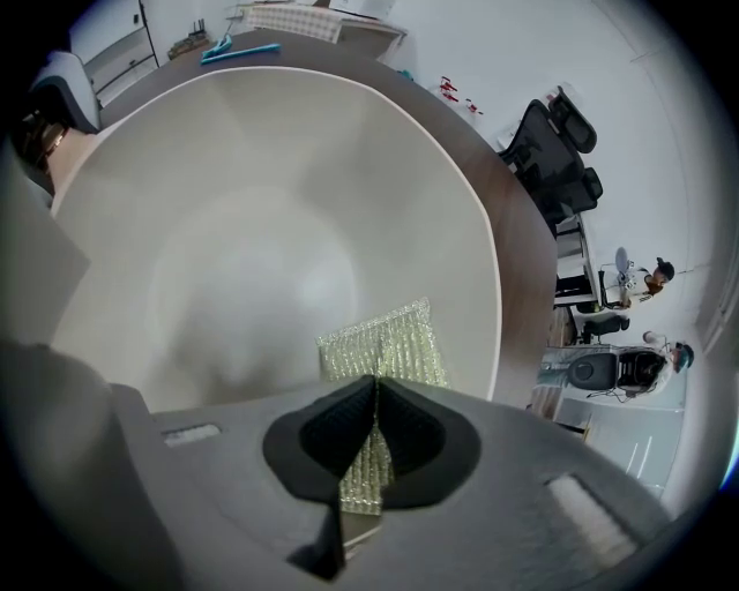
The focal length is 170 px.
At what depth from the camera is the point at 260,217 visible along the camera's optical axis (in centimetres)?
13.3

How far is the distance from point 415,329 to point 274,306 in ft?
0.365

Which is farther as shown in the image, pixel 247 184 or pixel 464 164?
pixel 464 164

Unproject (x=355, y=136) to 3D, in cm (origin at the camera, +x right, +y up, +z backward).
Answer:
(-1.2, 11.3, -10.3)

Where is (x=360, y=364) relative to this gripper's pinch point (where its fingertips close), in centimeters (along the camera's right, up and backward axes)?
(-0.1, 0.0, -1.4)

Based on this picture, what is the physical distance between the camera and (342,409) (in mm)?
71

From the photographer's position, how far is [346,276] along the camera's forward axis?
0.495ft

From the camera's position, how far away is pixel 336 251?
0.151m

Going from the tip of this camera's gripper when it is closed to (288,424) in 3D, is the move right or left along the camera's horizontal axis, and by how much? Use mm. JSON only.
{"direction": "left", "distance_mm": 23}

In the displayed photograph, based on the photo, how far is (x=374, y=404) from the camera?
0.100 m

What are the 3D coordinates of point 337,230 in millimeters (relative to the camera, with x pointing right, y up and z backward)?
(-30, 54, -150)

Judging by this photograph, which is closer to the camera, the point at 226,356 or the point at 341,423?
the point at 341,423

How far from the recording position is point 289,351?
13.0cm

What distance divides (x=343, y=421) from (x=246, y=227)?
16.1 centimetres

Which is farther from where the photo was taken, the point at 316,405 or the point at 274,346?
the point at 274,346

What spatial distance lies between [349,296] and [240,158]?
157mm

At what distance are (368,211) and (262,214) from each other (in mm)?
94

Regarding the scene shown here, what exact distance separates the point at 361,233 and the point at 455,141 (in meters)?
0.309

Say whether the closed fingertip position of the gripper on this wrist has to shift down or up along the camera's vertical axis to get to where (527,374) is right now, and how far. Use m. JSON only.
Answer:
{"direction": "down", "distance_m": 0.113}

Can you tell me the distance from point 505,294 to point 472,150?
0.295 m

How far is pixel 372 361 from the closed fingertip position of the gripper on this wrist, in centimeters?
1.5

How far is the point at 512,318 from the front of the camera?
24.8 cm

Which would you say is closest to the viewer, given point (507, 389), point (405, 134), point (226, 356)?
point (405, 134)

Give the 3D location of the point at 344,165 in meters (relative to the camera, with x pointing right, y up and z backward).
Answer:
(-0.022, 0.101, -0.123)

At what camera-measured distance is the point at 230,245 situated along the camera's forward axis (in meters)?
0.123

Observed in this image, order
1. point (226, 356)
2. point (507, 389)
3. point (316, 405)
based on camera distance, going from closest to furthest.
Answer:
point (316, 405) < point (226, 356) < point (507, 389)

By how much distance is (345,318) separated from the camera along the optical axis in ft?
0.478
